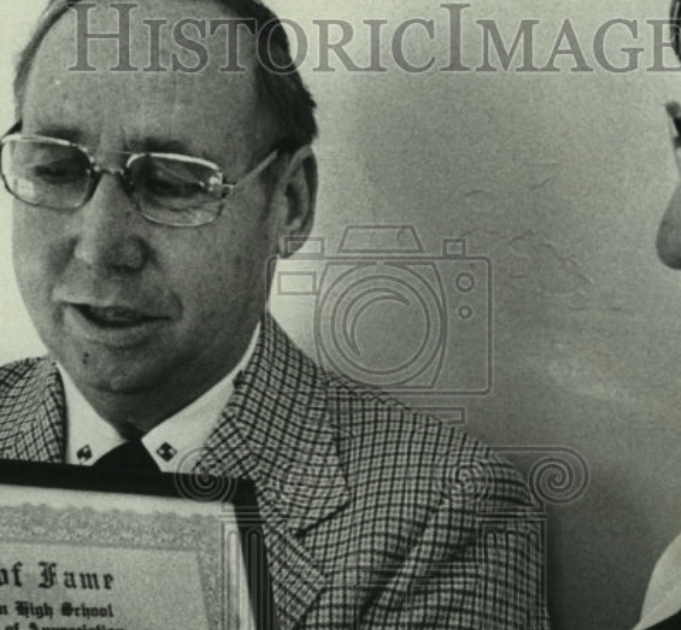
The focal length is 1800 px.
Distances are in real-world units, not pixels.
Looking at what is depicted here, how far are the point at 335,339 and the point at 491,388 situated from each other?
0.20 metres

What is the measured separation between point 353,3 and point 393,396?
497mm

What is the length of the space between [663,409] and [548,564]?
244mm

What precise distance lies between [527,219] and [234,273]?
374mm

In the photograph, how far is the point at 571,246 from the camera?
2.28m

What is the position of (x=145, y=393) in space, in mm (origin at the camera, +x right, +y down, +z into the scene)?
(-242, 98, 2239)

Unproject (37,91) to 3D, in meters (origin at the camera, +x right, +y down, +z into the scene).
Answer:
(-0.37, -0.27, 2.26)

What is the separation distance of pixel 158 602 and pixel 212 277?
0.40m

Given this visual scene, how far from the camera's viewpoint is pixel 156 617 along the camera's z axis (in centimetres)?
217

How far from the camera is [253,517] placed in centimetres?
222

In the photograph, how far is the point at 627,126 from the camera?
90.3 inches

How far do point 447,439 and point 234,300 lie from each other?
0.32 meters

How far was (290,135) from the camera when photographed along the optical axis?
226 centimetres

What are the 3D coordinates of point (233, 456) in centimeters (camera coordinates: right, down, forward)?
(-13, 18, 223)

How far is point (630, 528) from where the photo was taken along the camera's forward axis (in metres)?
2.24

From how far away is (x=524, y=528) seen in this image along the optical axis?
7.31ft

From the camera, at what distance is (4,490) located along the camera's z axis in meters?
2.18

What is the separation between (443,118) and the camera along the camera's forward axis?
2.29m
